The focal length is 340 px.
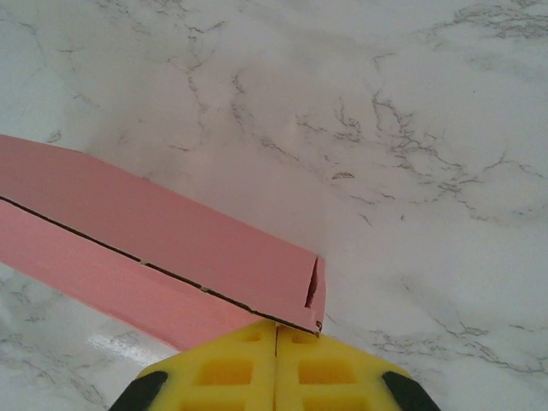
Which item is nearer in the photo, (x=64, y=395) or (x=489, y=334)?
(x=489, y=334)

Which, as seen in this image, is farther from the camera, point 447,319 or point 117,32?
point 117,32

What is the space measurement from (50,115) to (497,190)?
1.103 feet

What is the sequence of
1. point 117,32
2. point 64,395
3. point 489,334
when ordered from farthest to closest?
point 117,32 → point 64,395 → point 489,334

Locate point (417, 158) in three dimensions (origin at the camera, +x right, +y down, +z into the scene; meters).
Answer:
(0.098, -0.034, 0.229)

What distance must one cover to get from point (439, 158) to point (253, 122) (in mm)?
131

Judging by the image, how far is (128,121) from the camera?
25.8 cm

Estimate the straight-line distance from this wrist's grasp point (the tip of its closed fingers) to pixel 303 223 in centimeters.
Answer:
14.5

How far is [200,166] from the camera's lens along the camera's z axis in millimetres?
248

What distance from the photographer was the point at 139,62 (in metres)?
0.261

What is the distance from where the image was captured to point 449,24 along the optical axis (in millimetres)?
233

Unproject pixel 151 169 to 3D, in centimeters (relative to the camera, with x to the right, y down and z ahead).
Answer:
(-9.2, -2.9, 25.2)

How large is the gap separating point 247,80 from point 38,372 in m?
0.268

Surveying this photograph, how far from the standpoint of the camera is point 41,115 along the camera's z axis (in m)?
0.268

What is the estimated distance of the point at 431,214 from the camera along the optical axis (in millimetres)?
224

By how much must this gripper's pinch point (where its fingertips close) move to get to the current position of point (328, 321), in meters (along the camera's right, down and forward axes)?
(0.036, 0.040, 0.134)

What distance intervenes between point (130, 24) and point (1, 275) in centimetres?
22.1

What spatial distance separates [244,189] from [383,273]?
111 mm

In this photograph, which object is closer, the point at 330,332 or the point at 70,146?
the point at 330,332

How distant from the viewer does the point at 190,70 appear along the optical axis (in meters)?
0.255

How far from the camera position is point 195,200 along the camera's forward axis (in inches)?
9.67

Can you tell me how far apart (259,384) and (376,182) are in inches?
7.47

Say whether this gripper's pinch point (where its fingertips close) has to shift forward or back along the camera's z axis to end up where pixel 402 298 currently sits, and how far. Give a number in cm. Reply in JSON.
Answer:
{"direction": "forward", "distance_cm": 12.9}

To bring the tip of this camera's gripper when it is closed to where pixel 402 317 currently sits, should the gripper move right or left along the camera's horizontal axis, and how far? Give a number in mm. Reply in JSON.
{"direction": "right", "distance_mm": 84}

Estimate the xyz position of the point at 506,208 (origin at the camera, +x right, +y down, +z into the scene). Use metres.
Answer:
(0.152, 0.000, 0.219)

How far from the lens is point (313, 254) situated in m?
0.229

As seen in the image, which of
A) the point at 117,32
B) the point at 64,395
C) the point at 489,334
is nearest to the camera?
the point at 489,334
